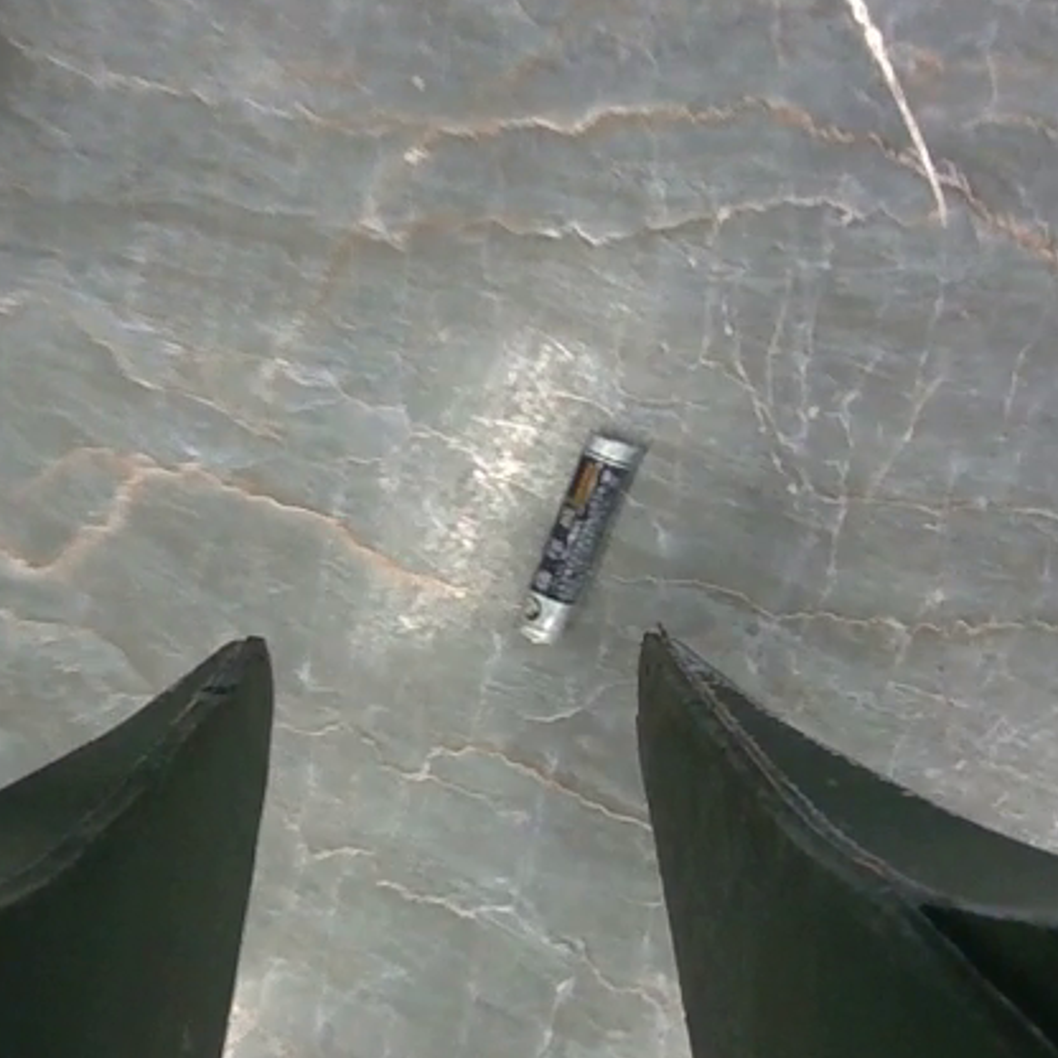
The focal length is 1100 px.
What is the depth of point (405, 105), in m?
0.223
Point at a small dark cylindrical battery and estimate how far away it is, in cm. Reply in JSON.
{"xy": [614, 456], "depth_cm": 21.3}
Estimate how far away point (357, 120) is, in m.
0.226
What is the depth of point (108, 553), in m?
0.251
